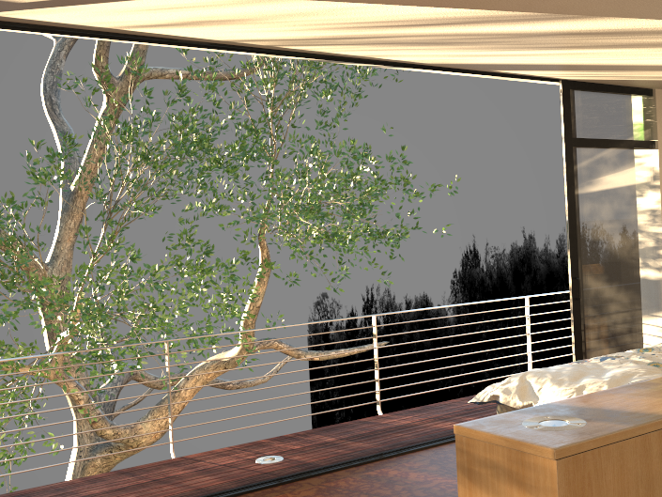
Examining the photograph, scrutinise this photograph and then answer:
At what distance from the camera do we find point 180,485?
4906mm

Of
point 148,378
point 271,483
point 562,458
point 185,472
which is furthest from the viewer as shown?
point 148,378

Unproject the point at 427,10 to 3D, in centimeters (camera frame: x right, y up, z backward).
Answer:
(34, 83, -287)

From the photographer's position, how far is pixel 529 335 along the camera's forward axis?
23.9 ft

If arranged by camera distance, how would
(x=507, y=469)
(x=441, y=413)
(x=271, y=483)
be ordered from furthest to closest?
(x=441, y=413) > (x=271, y=483) > (x=507, y=469)

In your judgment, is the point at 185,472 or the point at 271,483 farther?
the point at 185,472

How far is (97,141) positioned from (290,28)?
32.9 ft

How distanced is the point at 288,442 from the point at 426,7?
3662 millimetres

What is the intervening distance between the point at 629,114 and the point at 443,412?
2.79 meters

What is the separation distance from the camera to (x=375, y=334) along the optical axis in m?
6.43

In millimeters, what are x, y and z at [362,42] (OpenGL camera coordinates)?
(162, 1026, -4125)

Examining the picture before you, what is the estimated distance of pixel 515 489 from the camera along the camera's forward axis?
5.58ft

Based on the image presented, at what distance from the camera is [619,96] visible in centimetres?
640

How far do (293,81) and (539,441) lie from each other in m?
8.33

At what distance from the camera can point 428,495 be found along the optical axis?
440 cm

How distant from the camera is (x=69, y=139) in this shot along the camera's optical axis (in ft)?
28.8

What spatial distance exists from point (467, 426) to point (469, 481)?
0.12 m

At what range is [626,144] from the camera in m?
6.43

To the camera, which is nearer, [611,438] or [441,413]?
[611,438]

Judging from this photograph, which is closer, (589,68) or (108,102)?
(589,68)

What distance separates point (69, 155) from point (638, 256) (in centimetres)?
577

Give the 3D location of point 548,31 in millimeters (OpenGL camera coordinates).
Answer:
(871, 868, -3246)

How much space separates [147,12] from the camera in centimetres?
339
